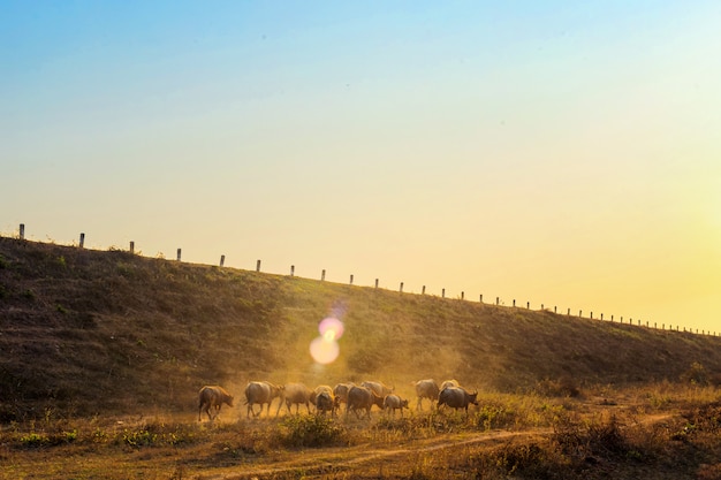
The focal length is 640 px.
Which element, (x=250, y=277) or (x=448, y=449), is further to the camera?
(x=250, y=277)

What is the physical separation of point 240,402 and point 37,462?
621 inches

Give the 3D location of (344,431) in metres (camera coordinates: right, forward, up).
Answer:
(-0.56, 22.78, -6.86)

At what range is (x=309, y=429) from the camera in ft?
70.0

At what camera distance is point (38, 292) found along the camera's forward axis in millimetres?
37875

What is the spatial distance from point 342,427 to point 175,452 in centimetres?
639

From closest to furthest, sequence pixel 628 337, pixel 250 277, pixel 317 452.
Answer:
pixel 317 452, pixel 250 277, pixel 628 337

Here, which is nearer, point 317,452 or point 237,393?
point 317,452

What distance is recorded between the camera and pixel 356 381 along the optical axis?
135ft

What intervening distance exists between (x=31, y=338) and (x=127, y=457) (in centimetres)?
1831

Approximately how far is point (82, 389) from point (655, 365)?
2349 inches

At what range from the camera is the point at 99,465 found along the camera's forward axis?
16.8 metres

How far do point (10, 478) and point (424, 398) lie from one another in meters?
26.0

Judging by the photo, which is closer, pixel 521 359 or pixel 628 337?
pixel 521 359

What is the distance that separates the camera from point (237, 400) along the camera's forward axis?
110ft

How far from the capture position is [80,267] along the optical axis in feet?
141

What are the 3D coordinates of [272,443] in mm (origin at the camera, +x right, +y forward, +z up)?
(-2824, 20359, -6535)

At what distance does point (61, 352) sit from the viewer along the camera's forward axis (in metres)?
32.8

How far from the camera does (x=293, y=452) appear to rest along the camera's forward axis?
19.6 m

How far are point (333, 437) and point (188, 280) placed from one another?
93.9ft

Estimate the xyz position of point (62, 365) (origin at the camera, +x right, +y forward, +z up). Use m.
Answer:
(-14.85, 31.67, -6.26)

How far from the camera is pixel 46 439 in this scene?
19.6 metres

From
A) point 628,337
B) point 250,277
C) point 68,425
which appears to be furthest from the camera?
point 628,337
